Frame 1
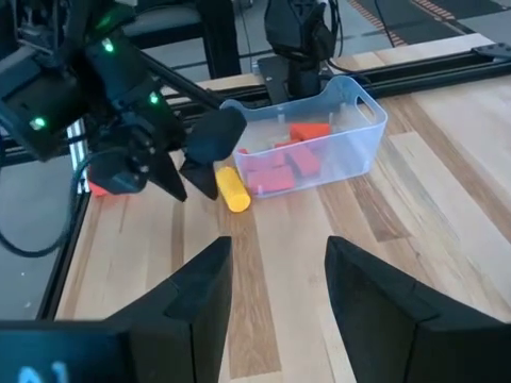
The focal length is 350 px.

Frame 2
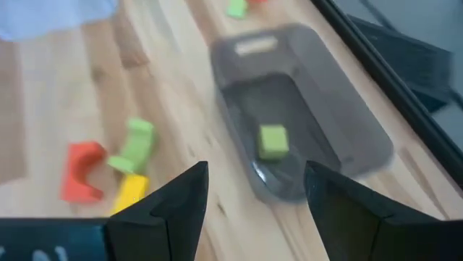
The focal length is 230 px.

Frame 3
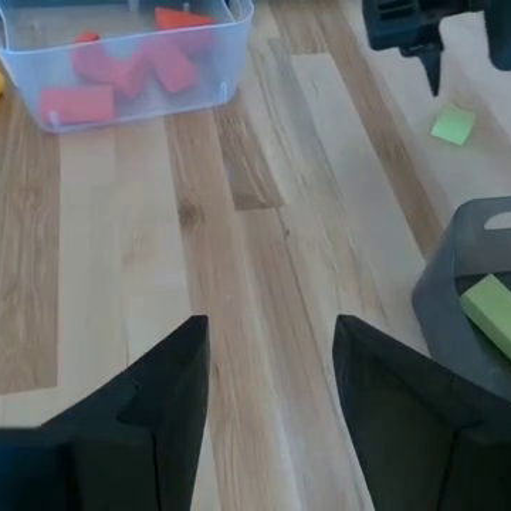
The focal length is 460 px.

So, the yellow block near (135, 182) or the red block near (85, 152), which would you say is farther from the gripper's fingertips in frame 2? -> The red block
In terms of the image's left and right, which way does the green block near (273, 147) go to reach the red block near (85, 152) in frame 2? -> Left
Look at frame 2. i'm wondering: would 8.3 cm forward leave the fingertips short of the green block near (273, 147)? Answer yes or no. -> Yes
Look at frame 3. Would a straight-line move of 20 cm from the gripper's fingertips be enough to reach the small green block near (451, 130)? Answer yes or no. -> No
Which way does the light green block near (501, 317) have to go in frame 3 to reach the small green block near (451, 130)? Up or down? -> Up
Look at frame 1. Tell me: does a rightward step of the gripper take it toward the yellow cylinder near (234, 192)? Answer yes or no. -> No
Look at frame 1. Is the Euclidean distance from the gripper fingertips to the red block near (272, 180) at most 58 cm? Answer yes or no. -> Yes
